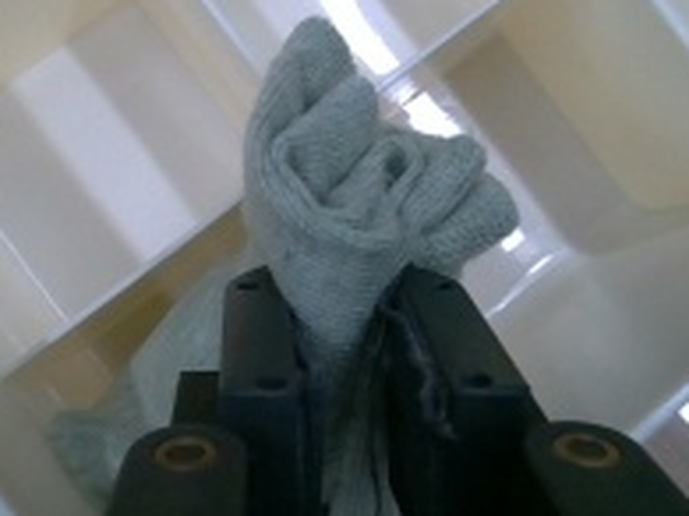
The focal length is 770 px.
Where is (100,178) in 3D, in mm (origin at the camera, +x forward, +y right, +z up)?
(167, -54, 18)

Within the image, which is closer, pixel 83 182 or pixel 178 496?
pixel 178 496

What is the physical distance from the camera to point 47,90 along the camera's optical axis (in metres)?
0.166

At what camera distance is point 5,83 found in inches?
6.44

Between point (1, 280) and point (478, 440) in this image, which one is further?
point (1, 280)

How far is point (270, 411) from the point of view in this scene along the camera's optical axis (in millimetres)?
73

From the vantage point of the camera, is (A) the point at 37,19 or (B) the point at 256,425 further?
(A) the point at 37,19

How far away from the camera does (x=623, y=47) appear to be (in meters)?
0.154

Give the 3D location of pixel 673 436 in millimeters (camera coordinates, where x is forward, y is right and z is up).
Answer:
(186, 76, -42)

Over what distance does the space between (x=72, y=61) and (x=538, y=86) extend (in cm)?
10.7

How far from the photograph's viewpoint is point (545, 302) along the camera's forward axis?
0.587 ft

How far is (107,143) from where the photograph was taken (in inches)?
6.60

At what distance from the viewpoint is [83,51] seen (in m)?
0.168

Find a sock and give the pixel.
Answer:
(355, 206)

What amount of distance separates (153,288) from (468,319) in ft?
0.304

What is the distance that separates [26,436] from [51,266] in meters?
0.069

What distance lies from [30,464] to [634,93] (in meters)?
0.132

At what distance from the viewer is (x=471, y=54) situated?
182 millimetres
